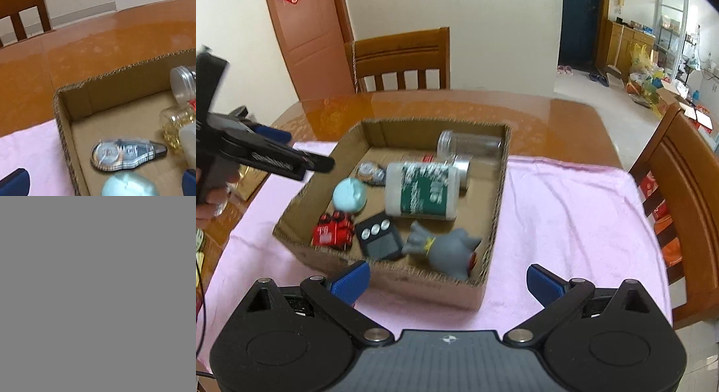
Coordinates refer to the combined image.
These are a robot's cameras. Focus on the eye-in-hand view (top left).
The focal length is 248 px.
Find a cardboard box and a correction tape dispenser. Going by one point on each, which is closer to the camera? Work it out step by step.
Cardboard box: at (72, 102), depth ≈ 30.6 cm
Correction tape dispenser: at (125, 155), depth ≈ 27.4 cm
Comparison: 27.4 < 30.6
Closer: correction tape dispenser
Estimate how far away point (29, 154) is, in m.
0.317
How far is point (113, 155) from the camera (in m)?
0.275
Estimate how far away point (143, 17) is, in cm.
51.2
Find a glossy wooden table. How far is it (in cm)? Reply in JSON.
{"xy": [43, 62], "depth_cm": 44.5}
